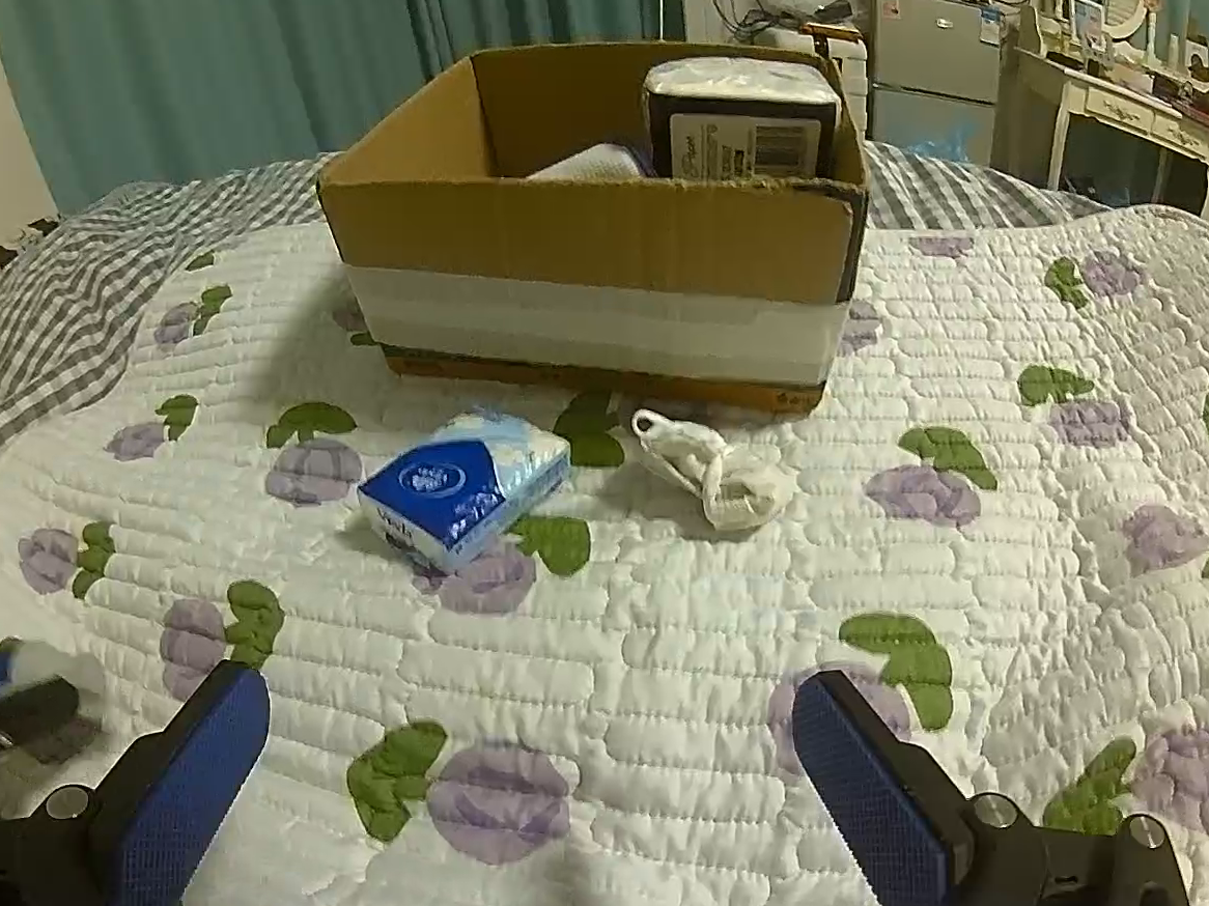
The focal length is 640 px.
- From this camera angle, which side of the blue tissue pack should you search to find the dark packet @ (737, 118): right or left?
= right
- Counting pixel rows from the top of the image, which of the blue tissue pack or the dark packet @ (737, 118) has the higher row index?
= the blue tissue pack
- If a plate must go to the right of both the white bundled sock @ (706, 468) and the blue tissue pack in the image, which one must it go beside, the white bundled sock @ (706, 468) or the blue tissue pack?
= the white bundled sock
